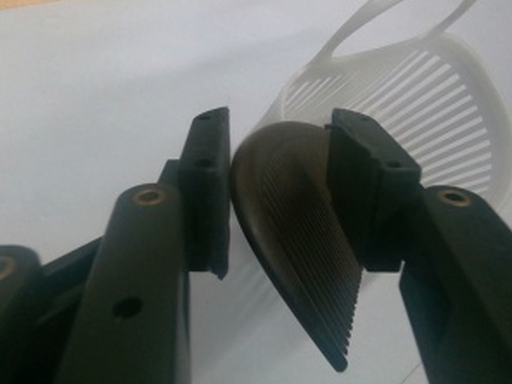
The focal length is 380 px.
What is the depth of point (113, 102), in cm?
21.6
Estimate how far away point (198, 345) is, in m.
0.19
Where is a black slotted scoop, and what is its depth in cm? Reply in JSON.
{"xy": [288, 218], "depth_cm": 8.6}
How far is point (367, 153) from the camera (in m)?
0.09
